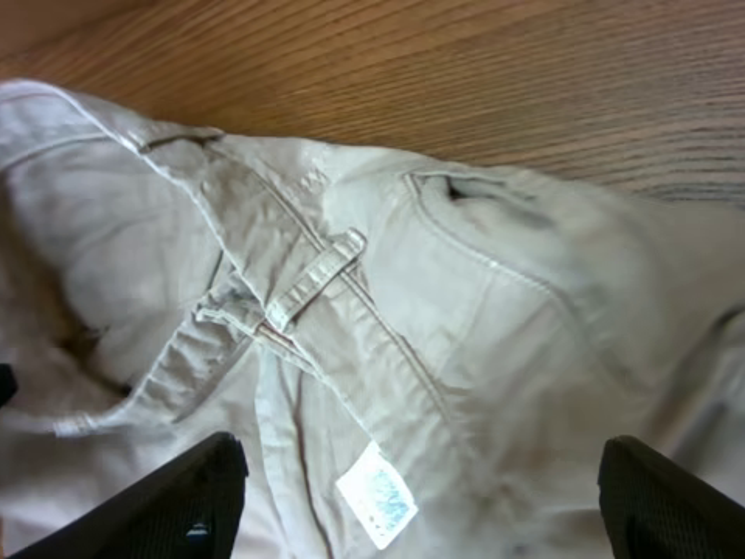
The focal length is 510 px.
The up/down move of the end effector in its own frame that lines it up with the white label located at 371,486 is 11cm down.
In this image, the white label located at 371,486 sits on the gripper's left.
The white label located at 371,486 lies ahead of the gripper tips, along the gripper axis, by 9cm.
